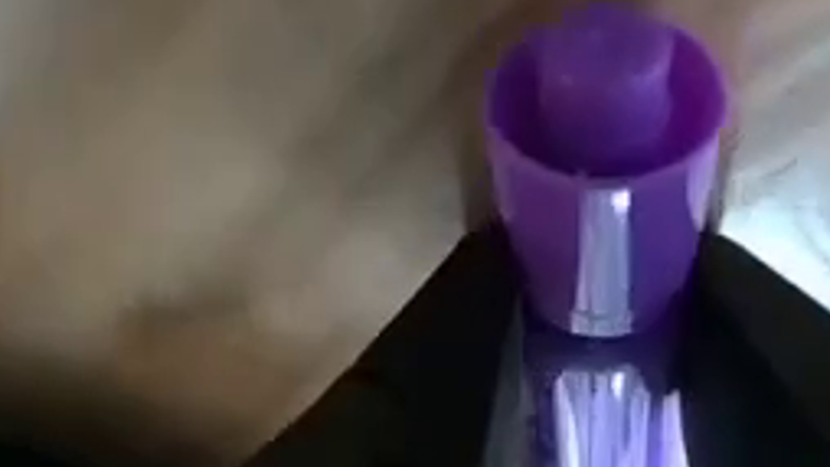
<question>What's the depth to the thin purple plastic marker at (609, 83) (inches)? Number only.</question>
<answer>3.2</answer>
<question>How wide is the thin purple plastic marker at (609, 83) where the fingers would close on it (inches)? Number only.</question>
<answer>0.7</answer>
